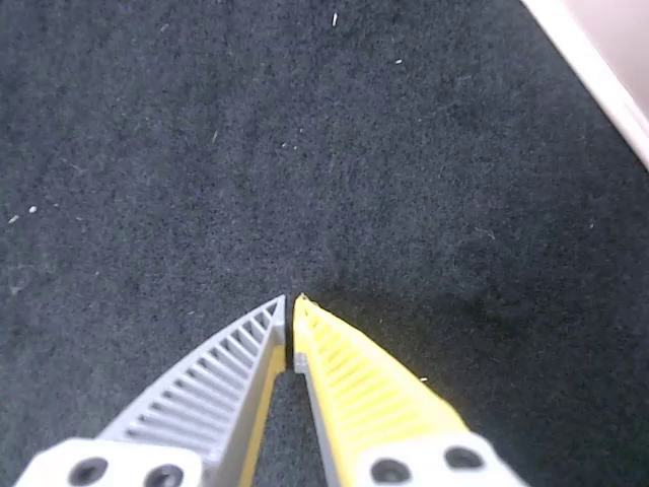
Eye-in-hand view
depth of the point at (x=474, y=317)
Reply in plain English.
In this image, the depth of the point at (x=474, y=317) is roughly 5.3 inches.
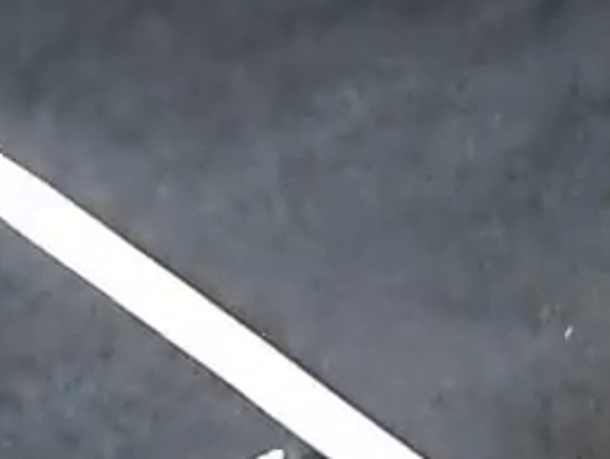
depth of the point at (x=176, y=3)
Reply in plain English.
In this image, the depth of the point at (x=176, y=3) is roughly 5.4 inches.
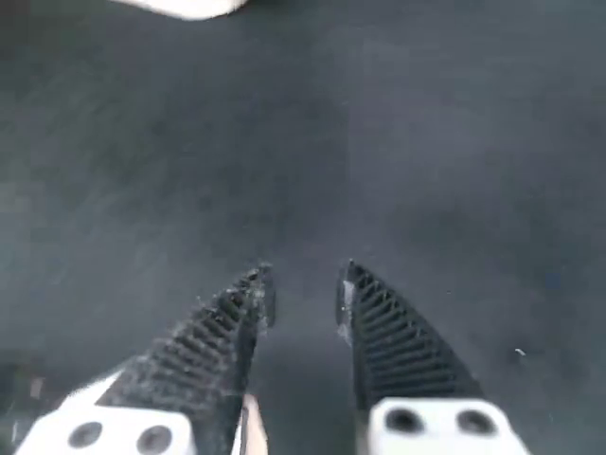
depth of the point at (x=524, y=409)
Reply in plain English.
In this image, the depth of the point at (x=524, y=409) is roughly 10.1 inches.
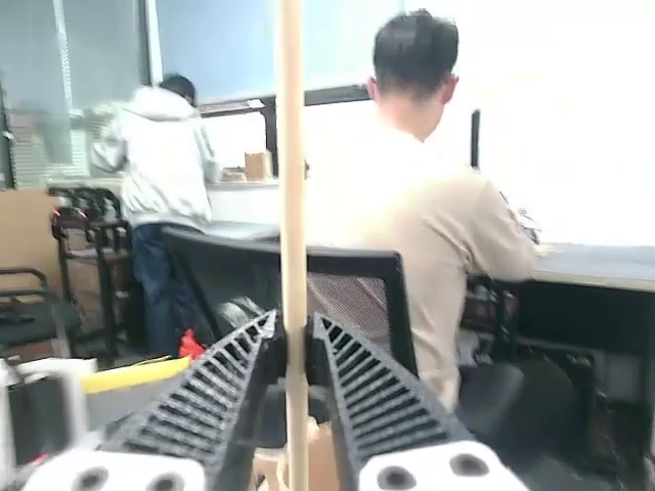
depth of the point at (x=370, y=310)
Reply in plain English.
In this image, the depth of the point at (x=370, y=310) is roughly 26.1 inches.
